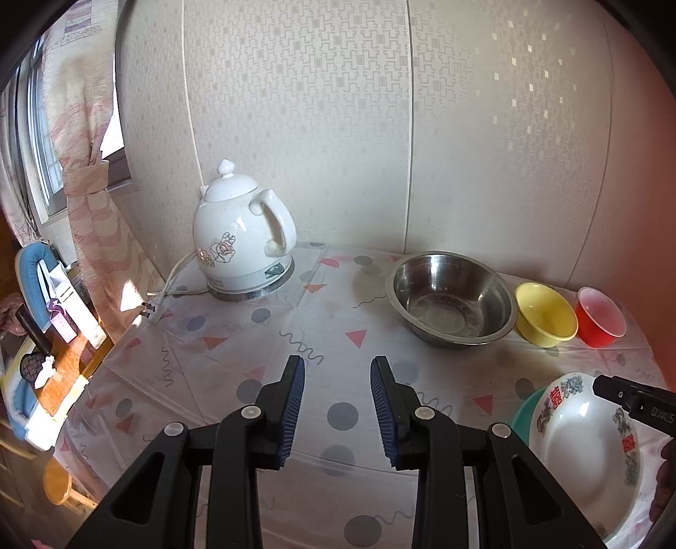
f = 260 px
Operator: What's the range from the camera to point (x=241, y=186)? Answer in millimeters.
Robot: Roughly 321 mm.
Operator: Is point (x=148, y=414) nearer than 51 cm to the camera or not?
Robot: Yes
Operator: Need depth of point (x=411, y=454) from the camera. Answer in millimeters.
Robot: It's 65 mm away.
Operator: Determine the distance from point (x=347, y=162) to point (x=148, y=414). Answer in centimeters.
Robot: Approximately 45.5 cm.
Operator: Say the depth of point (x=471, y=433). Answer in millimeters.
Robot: Somewhere near 70 mm.
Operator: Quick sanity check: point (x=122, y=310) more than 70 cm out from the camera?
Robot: No
